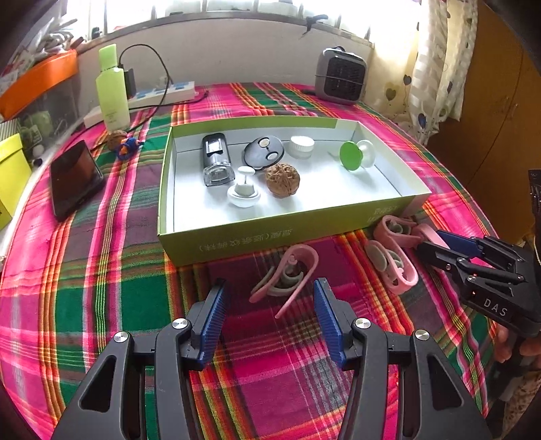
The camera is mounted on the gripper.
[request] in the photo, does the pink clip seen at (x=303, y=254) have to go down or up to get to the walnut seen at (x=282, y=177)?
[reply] up
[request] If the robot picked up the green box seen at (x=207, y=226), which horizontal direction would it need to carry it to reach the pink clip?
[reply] right
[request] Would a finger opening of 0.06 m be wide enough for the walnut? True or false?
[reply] true
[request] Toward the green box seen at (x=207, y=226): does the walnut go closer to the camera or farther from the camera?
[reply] closer
